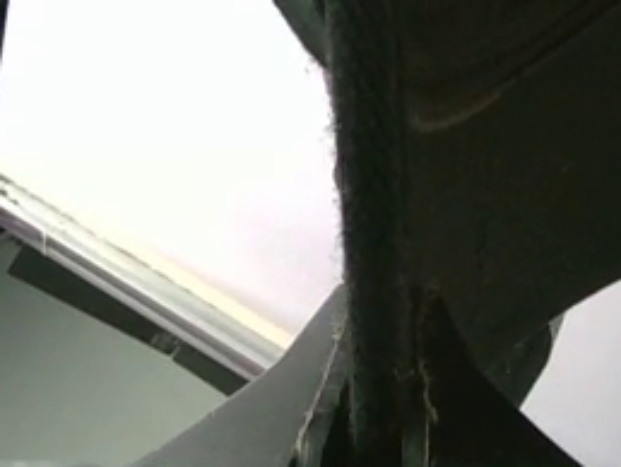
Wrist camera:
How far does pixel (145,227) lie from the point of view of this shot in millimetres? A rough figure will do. 956 millimeters
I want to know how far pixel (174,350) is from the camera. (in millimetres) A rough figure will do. 1060 millimeters
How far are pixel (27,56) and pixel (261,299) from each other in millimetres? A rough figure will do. 316 millimeters
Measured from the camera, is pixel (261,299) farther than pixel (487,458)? yes
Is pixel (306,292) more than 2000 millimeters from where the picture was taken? no
